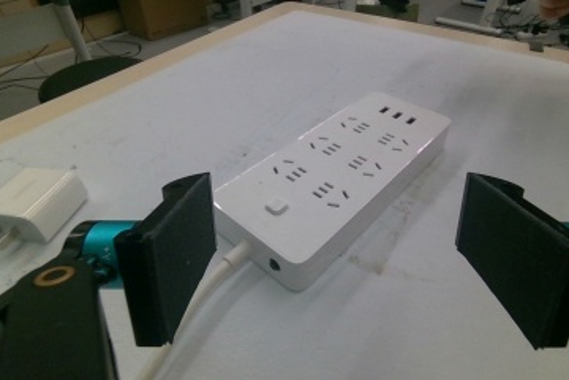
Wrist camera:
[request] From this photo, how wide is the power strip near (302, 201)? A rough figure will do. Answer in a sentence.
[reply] The width across the power strip near (302, 201) works out to 9 cm.
